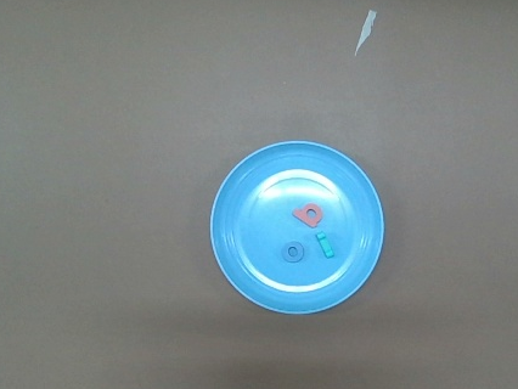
In camera coordinates, the blue plate has a depth of 21.9 inches.
The estimated width of the blue plate is 7.8 inches.
